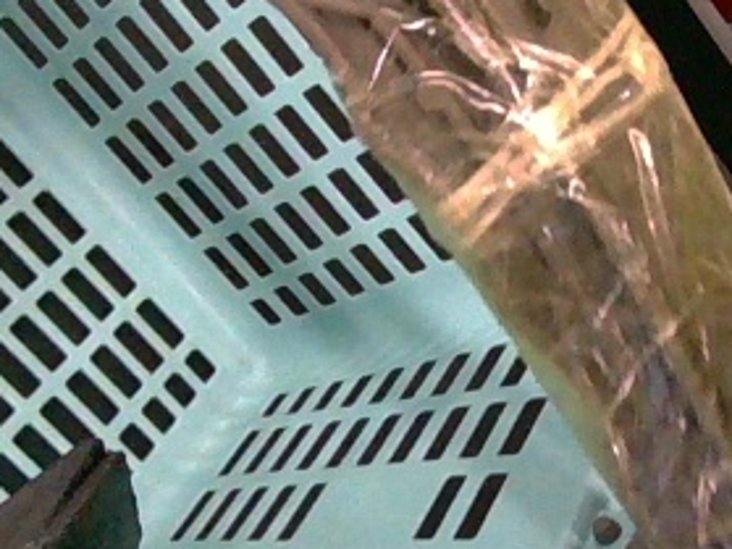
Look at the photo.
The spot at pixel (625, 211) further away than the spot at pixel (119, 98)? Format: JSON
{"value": false}

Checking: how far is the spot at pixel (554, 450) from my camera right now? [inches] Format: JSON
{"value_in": 11.2}

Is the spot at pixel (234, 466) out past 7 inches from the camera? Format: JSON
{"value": true}

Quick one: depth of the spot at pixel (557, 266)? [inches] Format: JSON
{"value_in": 3.7}

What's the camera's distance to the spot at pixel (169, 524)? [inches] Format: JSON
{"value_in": 15.1}

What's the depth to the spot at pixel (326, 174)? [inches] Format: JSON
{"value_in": 14.4}

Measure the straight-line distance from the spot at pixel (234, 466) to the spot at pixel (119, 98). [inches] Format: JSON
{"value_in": 5.5}

